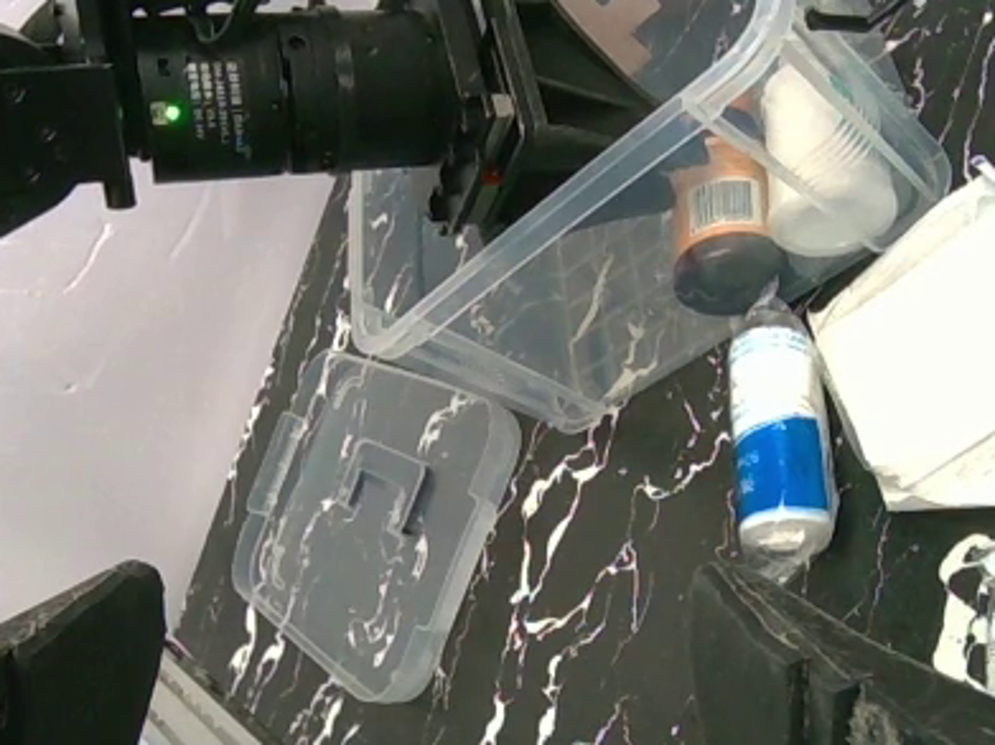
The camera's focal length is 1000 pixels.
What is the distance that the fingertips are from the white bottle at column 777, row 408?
My estimate: 24.5 cm.
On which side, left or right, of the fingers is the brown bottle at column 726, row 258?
Right for the brown bottle at column 726, row 258.
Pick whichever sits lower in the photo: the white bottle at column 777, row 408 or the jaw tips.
In the photo, the jaw tips appear lower than the white bottle at column 777, row 408.
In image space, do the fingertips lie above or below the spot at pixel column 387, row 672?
In the photo, the fingertips are above the spot at pixel column 387, row 672.
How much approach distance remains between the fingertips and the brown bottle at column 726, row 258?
21.8 cm ahead.
